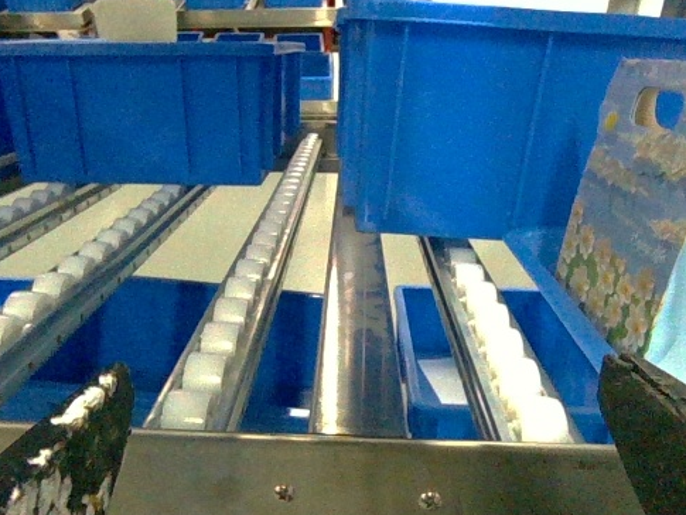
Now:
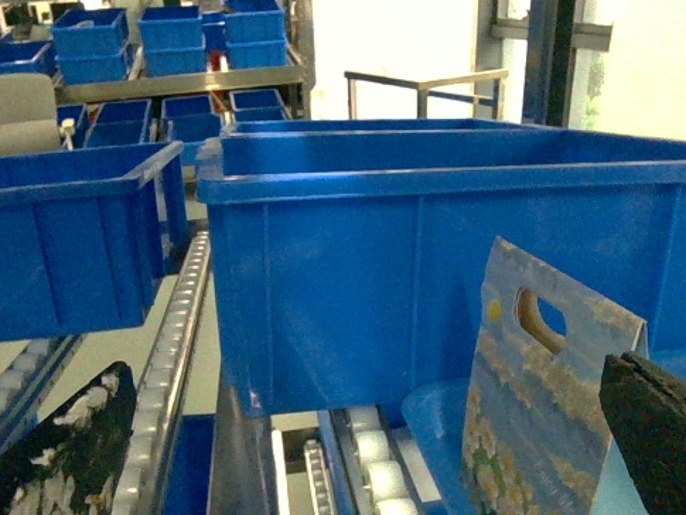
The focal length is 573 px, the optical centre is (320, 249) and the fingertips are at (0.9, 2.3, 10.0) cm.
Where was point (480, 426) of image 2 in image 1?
[579, 234]
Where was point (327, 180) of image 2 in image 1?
[467, 8]
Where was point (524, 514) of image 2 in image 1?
[613, 289]
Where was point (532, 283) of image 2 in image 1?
[654, 81]
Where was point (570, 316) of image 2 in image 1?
out of view
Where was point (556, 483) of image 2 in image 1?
[651, 242]
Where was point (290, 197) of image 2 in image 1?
[432, 19]
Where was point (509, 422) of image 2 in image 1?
[611, 213]
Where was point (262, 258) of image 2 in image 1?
[396, 79]
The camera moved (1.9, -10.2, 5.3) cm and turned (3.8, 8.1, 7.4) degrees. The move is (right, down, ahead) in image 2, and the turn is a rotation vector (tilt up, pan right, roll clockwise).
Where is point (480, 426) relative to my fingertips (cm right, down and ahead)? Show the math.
Match in image 1: (579, 234)
Lens distortion: small
With the camera's turn undone = (579, 234) rotated by (-3.8, -8.1, -7.4) degrees = (485, 245)
Disparity in y = 245 - 426 = -181 px
Pixels from centre = 245 - 249 = -4 px
Depth = (focal length * move down - pixels from centre * move ahead) / disparity = (573 * (-10.2) - (-4) * 5.3) / (-181) = (-5844.6 - (-21.2)) / (-181) = -5823.4 / (-181) = 32.2 cm
Right of the camera = (x - centre x) * depth / focal length = (480 - 320) * 32.2 / 573 = 9.0 cm
Down from the camera = (y - centre y) * depth / focal length = (426 - 249) * 32.2 / 573 = 9.9 cm
Offset = (right, down, depth) - fingertips = (9.0, 9.9, 32.2) - (0.9, 2.3, 10.0) = (8.1, 7.6, 22.2) cm
Would the fingertips close on that exact spot? no
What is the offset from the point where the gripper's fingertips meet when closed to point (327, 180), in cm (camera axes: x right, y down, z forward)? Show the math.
Match in image 1: (467, 8)
Lens distortion: small
With the camera's turn undone = (467, 8) rotated by (-3.8, -8.1, -7.4) degrees = (353, 45)
Disparity in y = 45 - 180 = -135 px
Pixels from centre = 45 - 249 = -204 px
Depth = (focal length * move down - pixels from centre * move ahead) / disparity = (573 * (-10.2) - (-204) * 5.3) / (-135) = (-5844.6 - (-1081.2)) / (-135) = -4763.4 / (-135) = 35.3 cm
Right of the camera = (x - centre x) * depth / focal length = (327 - 320) * 35.3 / 573 = 0.4 cm
Down from the camera = (y - centre y) * depth / focal length = (180 - 249) * 35.3 / 573 = -4.3 cm
Offset = (right, down, depth) - fingertips = (0.4, -4.3, 35.3) - (0.9, 2.3, 10.0) = (-0.5, -6.6, 25.3) cm
Would the fingertips close on that exact spot? no
